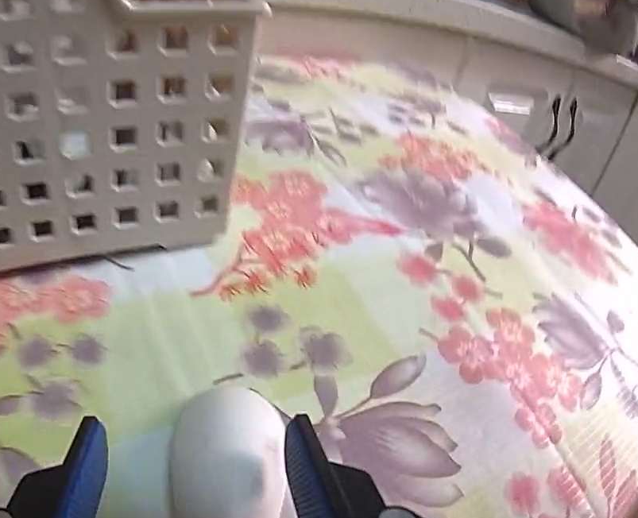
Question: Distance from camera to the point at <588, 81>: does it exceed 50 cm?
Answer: yes

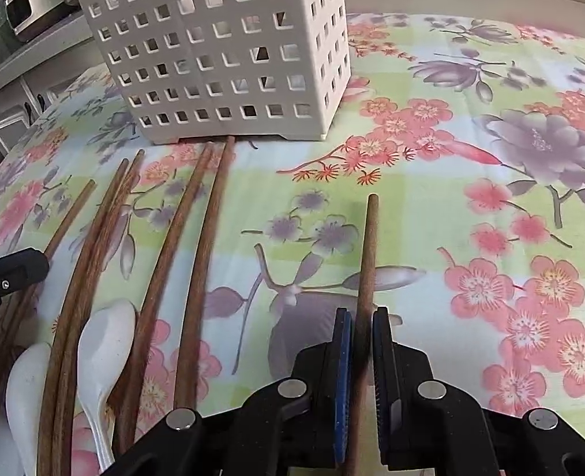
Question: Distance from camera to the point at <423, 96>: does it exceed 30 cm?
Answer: no

